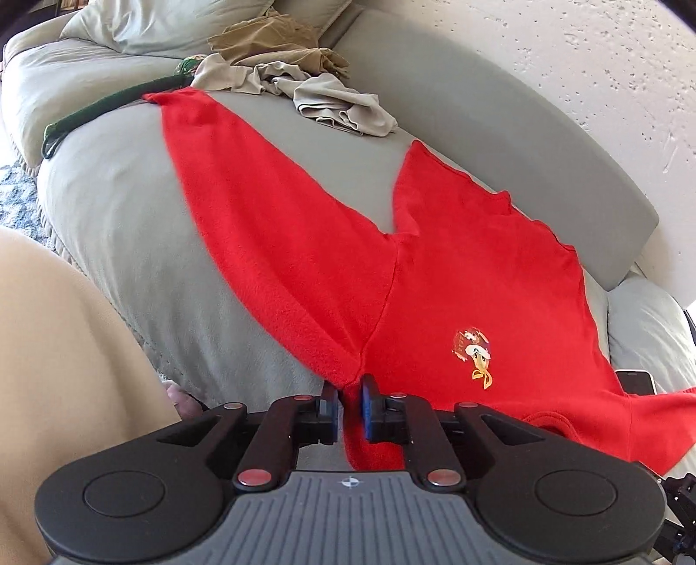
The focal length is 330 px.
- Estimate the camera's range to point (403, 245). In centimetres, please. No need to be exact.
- 24 cm
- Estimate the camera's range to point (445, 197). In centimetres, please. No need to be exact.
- 42 cm
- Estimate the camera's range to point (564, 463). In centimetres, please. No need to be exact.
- 5 cm
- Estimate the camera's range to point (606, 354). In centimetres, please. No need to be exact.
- 40 cm
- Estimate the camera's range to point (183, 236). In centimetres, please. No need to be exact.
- 19 cm
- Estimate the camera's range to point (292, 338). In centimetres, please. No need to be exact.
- 16 cm
